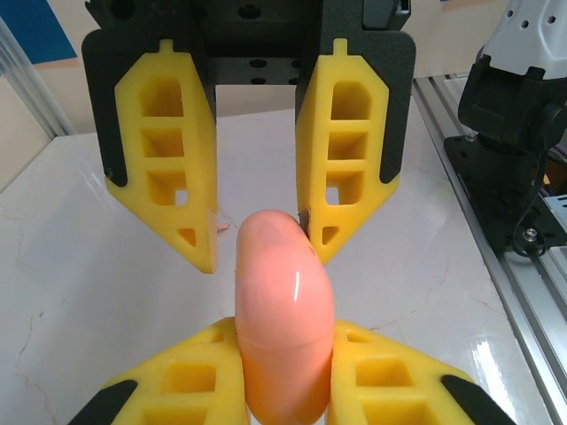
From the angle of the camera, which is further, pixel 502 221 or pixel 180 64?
pixel 502 221

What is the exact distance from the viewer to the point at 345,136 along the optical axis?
96 millimetres

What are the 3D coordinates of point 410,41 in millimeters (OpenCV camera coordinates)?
(33, -44, 89)

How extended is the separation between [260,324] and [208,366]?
0.014 m

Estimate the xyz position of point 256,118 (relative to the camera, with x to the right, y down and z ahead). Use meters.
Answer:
(-0.051, -0.168, 0.632)

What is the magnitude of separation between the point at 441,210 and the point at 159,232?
0.376m

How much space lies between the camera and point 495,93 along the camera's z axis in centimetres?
31.8

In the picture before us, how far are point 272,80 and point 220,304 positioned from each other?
0.273 metres

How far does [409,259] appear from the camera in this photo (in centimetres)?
36.2

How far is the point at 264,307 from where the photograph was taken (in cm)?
6.5

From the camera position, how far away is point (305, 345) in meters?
0.066

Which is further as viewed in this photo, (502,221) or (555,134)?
(502,221)

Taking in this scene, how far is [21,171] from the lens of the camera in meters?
0.669

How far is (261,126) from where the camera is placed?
0.608 meters

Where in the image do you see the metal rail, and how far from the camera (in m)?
(523, 266), 0.337 m

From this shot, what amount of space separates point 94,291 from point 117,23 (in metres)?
0.387

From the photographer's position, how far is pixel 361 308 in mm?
332

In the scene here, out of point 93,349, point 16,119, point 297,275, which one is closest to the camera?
point 297,275
